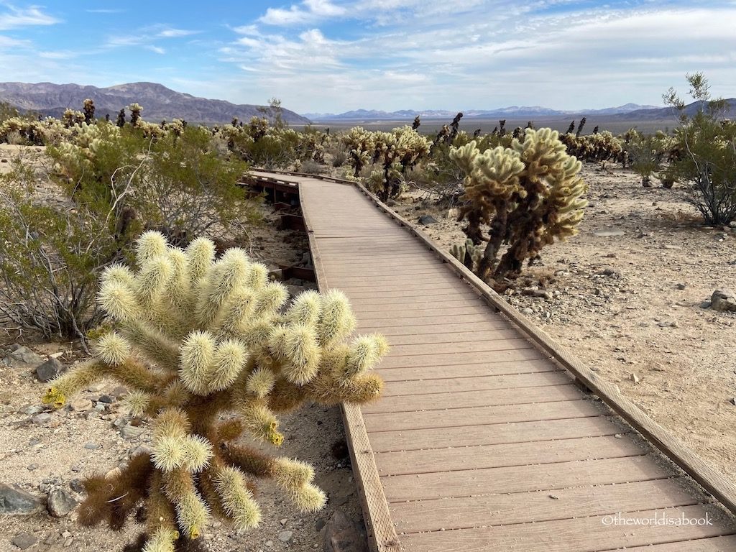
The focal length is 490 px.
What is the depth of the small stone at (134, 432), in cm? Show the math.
Endpoints: (120, 432), (145, 430)
Physical size ≈ 23.7 cm
Apparent size = √((145 − 120)² + (432 − 430)²) = 25 px
Depth = focal length × physical size / apparent size = 490 × 23.7 / 25 = 464.5 cm
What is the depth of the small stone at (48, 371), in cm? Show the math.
Endpoints: (37, 379), (60, 361)
Physical size ≈ 30.3 cm
Apparent size = √((60 − 37)² + (379 − 361)²) = 29 px
Depth = focal length × physical size / apparent size = 490 × 30.3 / 29 = 512.0 cm
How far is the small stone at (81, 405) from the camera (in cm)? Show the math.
Endpoints: (69, 404), (92, 404)
Physical size ≈ 22.9 cm
Apparent size = 92 − 69 = 23 px
Depth = focal length × physical size / apparent size = 490 × 22.9 / 23 = 487.9 cm
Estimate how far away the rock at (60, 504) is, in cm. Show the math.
Endpoints: (46, 502), (77, 502)
Physical size ≈ 22.5 cm
Apparent size = 77 − 46 = 31 px
Depth = focal length × physical size / apparent size = 490 × 22.5 / 31 = 355.6 cm
